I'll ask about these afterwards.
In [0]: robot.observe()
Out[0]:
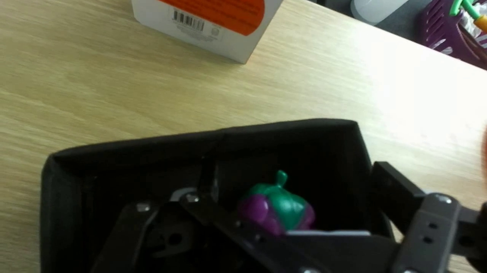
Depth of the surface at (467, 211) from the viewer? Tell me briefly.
Estimated at 4.6 inches.

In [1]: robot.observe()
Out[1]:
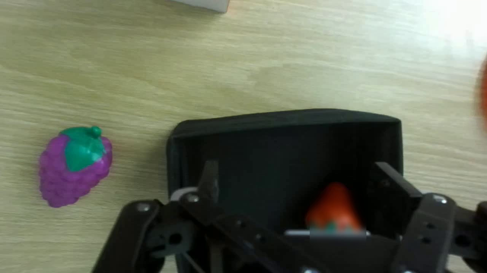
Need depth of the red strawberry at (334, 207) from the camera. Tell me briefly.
It's roughly 9.5 inches from the lens.

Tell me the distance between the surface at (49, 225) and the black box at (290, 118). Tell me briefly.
9.0 inches

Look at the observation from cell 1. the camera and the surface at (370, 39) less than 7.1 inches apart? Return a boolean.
False

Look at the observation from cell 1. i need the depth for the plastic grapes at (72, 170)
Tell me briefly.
Its depth is about 8.0 inches.

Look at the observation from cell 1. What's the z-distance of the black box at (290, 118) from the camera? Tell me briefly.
The black box at (290, 118) sits about 8.4 inches away.

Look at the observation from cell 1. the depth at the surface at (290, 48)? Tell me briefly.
9.6 inches or so.

